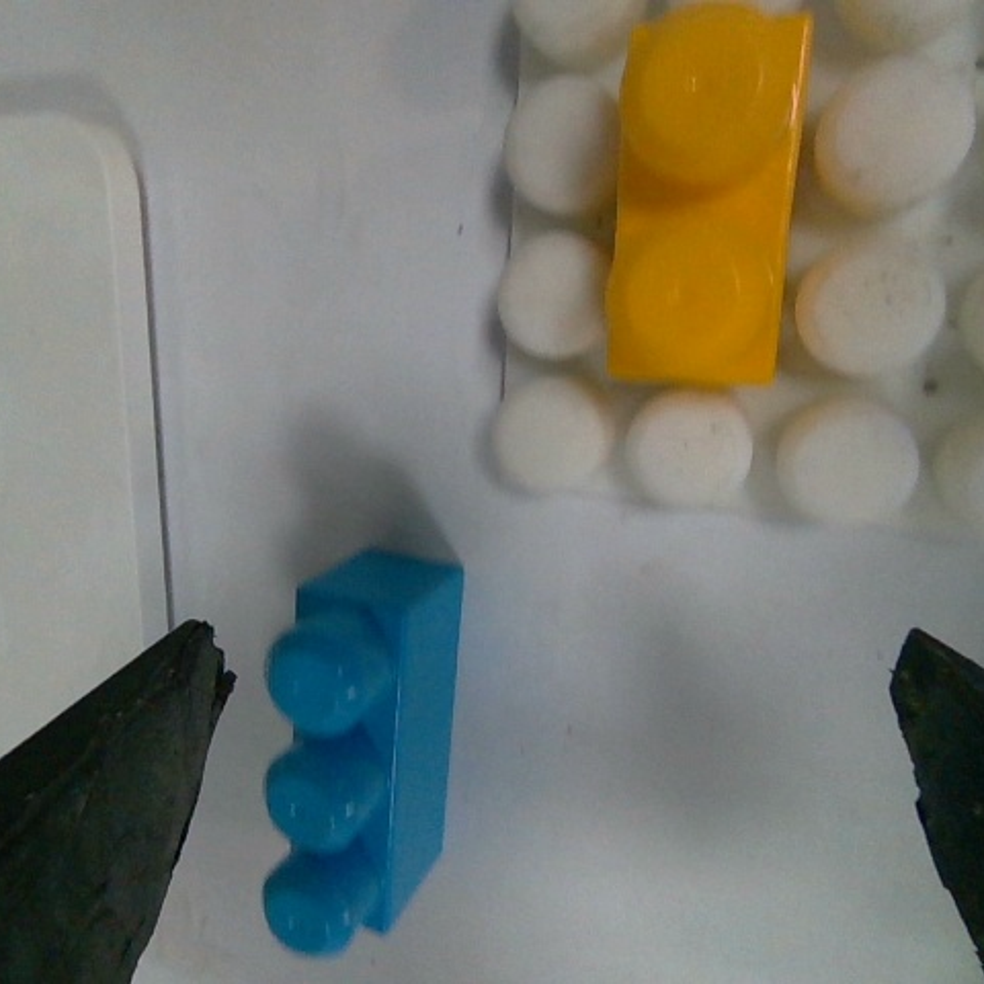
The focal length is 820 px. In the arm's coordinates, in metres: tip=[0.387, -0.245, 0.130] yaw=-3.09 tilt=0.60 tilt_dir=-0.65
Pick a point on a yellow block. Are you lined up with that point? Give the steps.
Yellow block: at (716, 70)
Where the gripper would land if lowered straight down: (715, 522)
Gap right in the picture ≈ 0.007 m
Gap up in the picture ≈ 0.082 m
Picture right, in the arm's axes = (cos(yaw), sin(yaw)) = (cos(-3.09), sin(-3.09)) = (-0.999, -0.052)
Picture up, in the arm's axes = (-sin(yaw), cos(yaw)) = (0.052, -0.999)
Move = gap right × picture right + gap up × picture up = 0.007 × (-0.999, -0.052) + 0.082 × (0.052, -0.999) = (-0.003, -0.082) m
Goal = tip + move = (0.387, -0.245) + (-0.003, -0.082) = (0.384, -0.327) m
Length of the move = √((-0.003)² + (-0.082)²) = 0.082 m
Lined up (within 0.02 m)? 0.082 ≥ 0.02, so no
